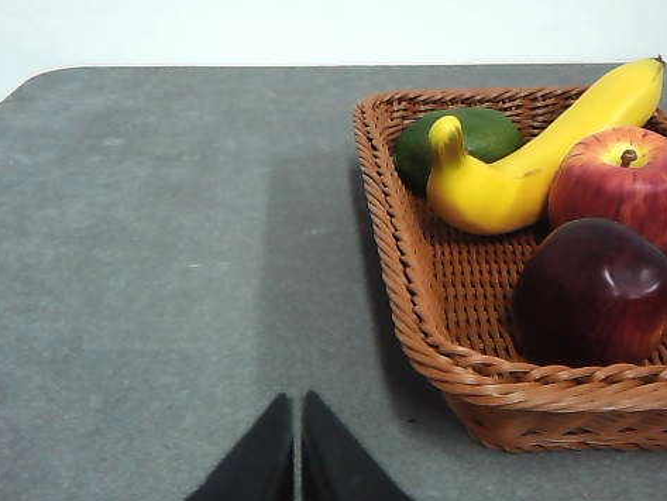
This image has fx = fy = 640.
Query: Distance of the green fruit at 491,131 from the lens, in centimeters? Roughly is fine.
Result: 40 centimeters
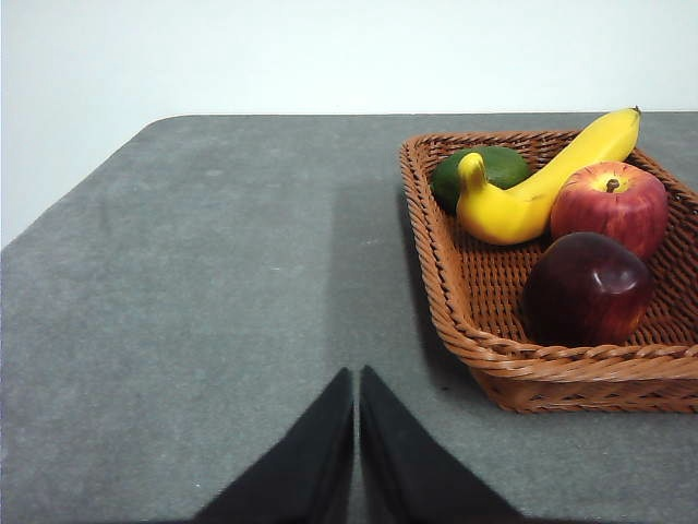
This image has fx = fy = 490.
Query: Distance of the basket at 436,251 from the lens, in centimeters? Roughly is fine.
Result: 28 centimeters
